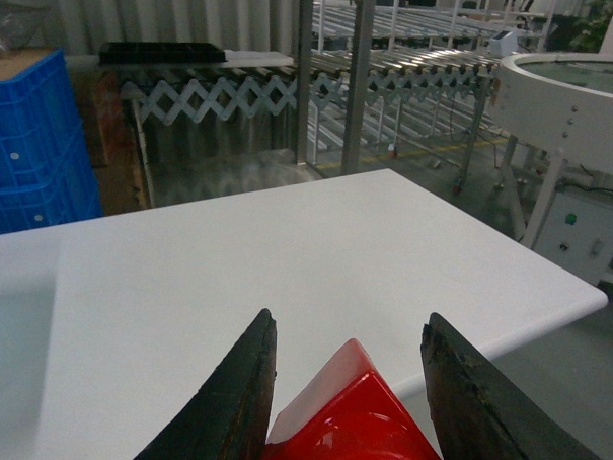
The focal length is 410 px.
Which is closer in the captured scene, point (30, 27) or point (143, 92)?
point (30, 27)

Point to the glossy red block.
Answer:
(351, 429)

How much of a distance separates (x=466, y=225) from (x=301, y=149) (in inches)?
39.98

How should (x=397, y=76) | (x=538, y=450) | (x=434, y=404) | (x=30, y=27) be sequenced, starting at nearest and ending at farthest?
1. (x=538, y=450)
2. (x=434, y=404)
3. (x=30, y=27)
4. (x=397, y=76)

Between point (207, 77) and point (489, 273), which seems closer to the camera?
point (489, 273)

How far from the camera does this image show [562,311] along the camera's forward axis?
522 millimetres

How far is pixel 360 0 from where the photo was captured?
3.409ft

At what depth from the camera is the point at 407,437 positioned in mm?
77

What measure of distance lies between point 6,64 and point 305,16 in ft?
3.05

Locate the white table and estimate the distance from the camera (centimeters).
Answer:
[285,256], 60.4 centimeters

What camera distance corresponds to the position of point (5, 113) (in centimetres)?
59.7

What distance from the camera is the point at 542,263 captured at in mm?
609

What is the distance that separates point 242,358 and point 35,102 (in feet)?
2.51

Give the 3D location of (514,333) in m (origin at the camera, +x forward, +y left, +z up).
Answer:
(0.483, -0.249, -0.125)

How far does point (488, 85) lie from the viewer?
228.8 centimetres

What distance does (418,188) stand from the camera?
0.82 meters

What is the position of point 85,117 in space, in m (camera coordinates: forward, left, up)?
(1.019, 0.551, 0.282)

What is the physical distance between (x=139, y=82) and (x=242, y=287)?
1320mm

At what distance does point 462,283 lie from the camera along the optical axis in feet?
1.85
